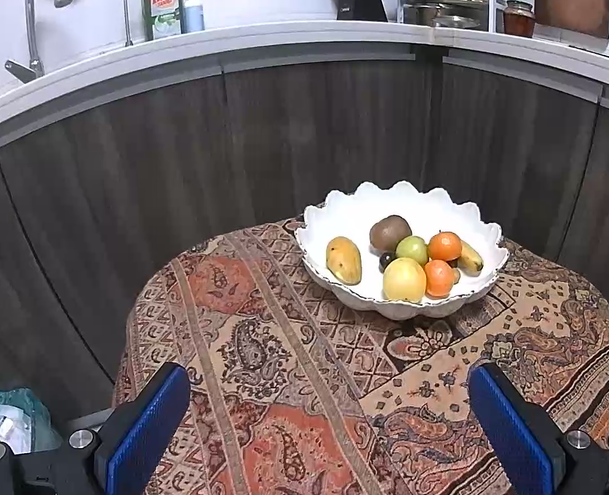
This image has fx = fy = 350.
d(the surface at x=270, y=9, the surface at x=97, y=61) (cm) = 75.9
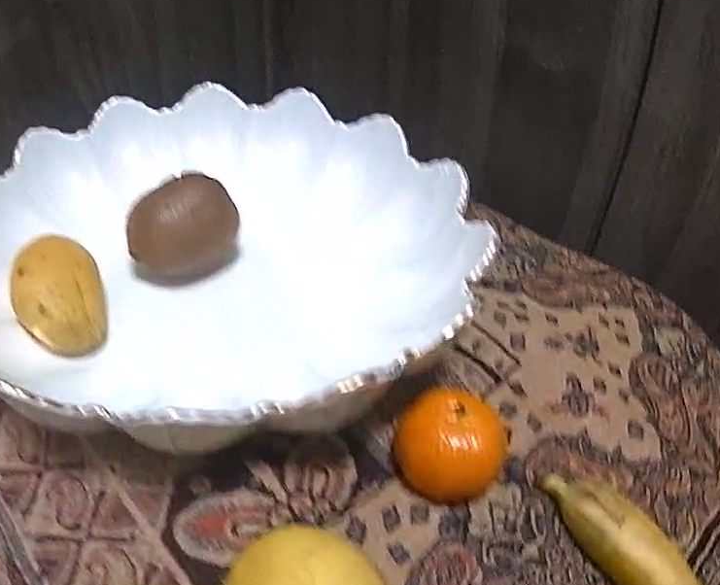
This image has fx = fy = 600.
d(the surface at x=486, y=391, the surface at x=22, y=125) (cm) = 42.8
